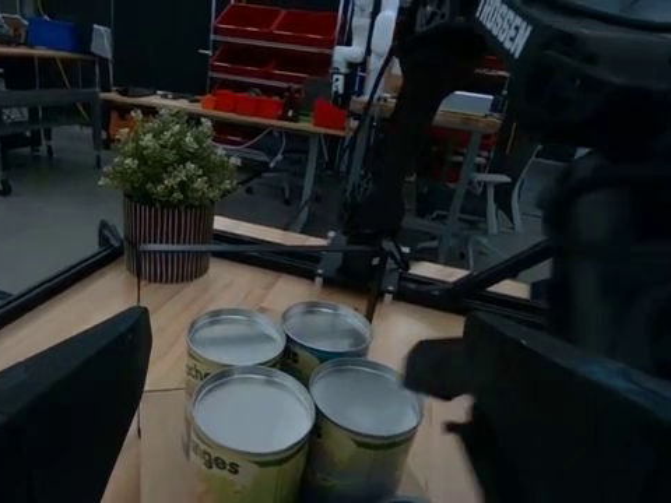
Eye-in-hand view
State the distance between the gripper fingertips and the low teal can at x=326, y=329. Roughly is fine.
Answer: 230 millimetres
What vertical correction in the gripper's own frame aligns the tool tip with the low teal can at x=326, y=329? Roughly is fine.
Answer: 110 millimetres down
